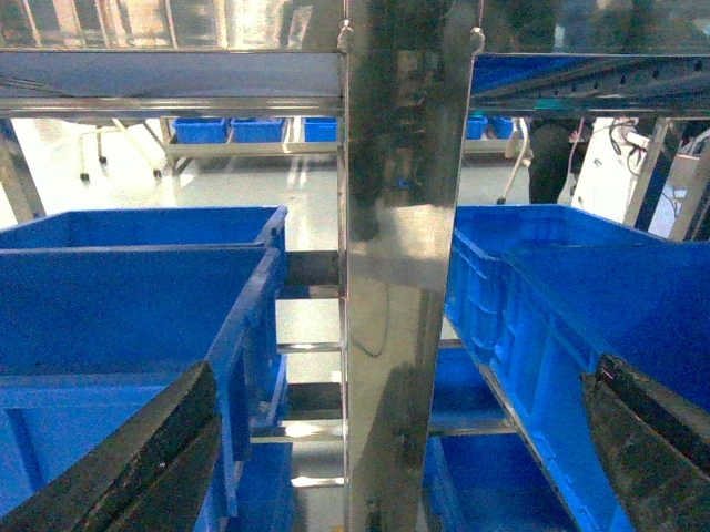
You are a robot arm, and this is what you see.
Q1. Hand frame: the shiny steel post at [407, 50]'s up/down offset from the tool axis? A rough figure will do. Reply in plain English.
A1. A correction of 6 cm up.

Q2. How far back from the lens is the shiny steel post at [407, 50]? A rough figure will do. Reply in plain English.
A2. 13 cm from the camera.

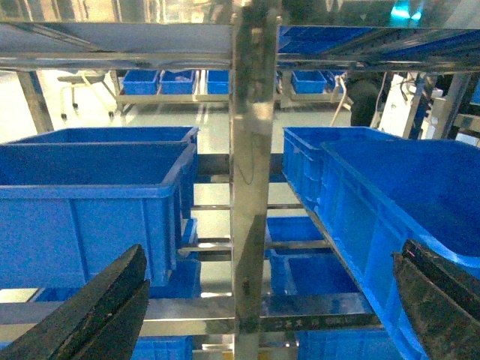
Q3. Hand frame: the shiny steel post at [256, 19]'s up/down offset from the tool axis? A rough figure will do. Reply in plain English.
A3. A correction of 6 cm up.

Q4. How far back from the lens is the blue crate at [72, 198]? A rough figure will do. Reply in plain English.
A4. 41 cm from the camera.

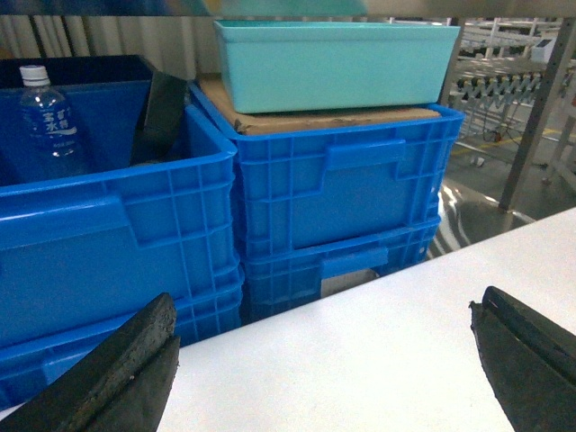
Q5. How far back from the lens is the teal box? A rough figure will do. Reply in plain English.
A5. 44 cm from the camera.

